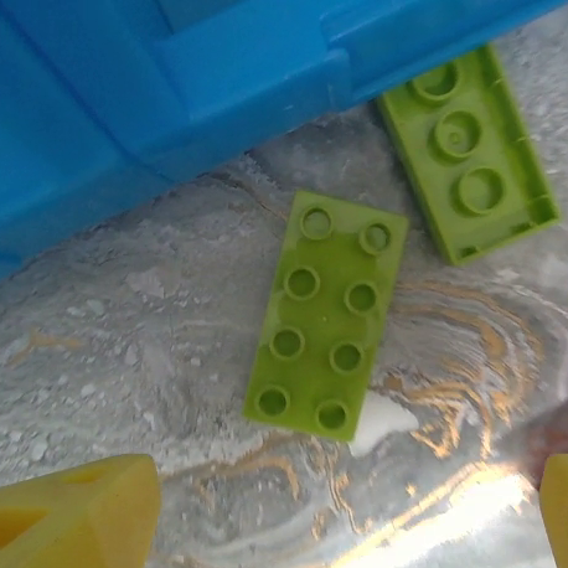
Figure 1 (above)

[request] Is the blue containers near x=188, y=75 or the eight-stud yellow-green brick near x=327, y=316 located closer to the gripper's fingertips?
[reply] eight-stud yellow-green brick
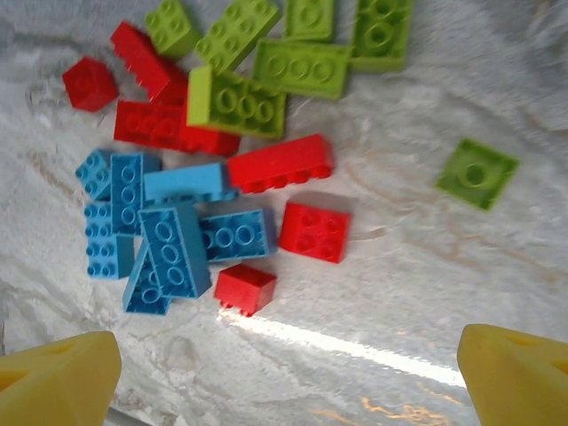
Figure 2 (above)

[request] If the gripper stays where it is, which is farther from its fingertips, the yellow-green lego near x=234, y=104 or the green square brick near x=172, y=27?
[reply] green square brick
